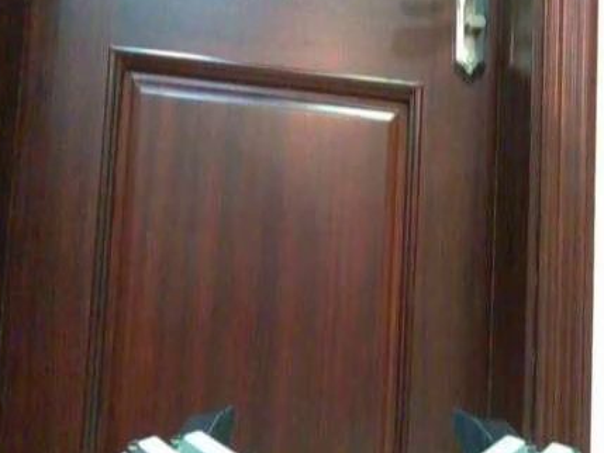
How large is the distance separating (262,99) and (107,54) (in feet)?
0.716

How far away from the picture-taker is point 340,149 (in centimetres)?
66.5

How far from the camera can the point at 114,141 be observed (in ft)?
2.135

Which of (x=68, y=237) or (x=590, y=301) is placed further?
(x=68, y=237)

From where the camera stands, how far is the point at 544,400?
52.3 cm

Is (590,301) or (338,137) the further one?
(338,137)

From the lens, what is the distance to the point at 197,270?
2.105 feet

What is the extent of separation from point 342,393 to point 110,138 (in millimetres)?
416

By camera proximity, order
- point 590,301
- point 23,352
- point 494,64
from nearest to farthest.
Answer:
point 590,301 → point 23,352 → point 494,64

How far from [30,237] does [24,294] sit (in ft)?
0.191

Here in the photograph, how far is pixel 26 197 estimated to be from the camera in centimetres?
63.5

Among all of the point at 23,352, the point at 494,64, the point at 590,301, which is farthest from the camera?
the point at 494,64

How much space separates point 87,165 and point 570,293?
0.637 metres

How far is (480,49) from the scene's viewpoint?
673mm

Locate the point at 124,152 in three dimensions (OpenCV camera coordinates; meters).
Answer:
(-0.241, -0.076, 0.651)

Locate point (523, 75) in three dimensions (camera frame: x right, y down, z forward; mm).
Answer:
(299, -153, 611)

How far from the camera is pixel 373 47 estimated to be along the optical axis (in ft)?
2.232

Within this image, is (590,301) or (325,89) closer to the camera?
(590,301)

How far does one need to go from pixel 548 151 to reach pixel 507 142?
8.3 centimetres

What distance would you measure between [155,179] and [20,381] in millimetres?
268

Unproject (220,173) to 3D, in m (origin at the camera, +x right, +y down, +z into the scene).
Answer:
(-0.111, -0.056, 0.655)

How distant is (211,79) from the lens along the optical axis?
66.6 centimetres

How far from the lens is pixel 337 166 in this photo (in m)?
0.663
